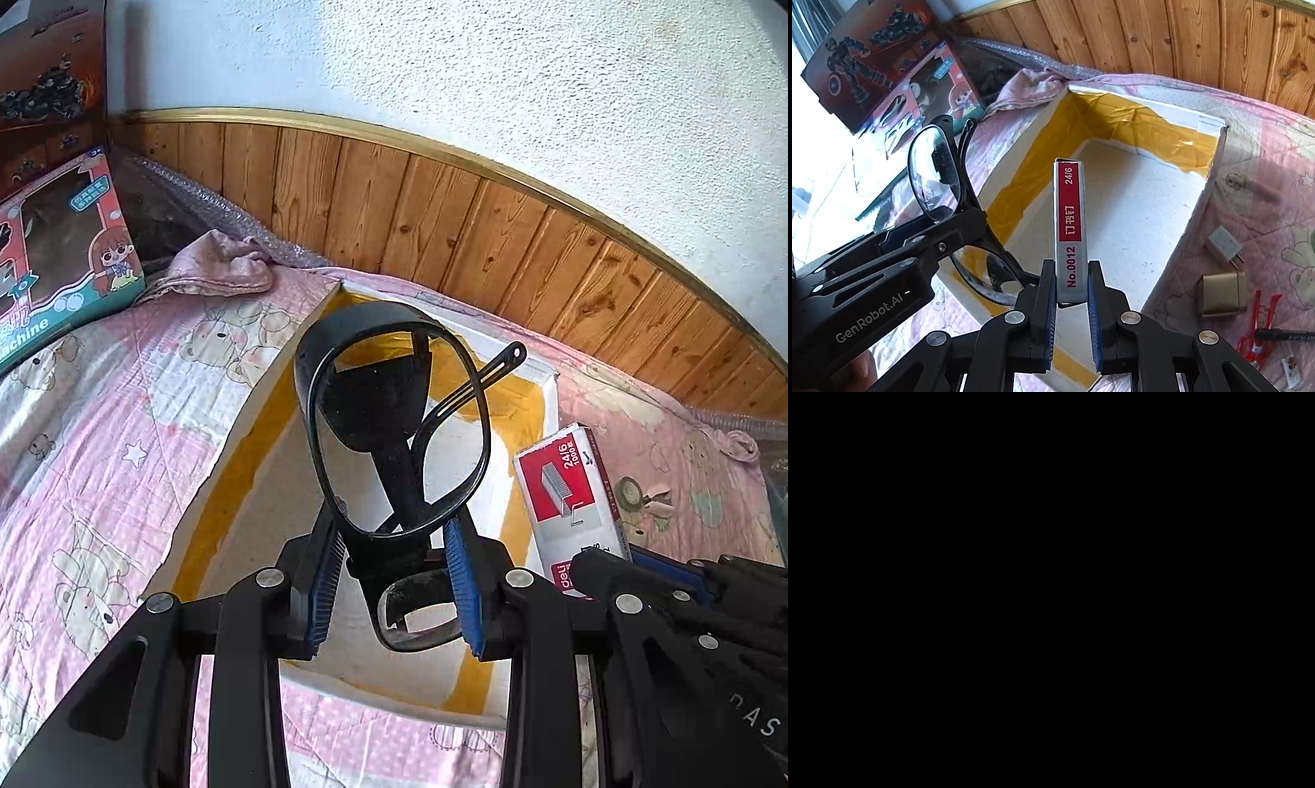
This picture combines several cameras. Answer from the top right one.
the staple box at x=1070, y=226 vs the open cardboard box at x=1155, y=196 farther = open cardboard box
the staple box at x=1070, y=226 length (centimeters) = 7
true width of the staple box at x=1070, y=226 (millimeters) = 14
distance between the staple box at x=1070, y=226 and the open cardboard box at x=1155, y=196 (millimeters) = 262
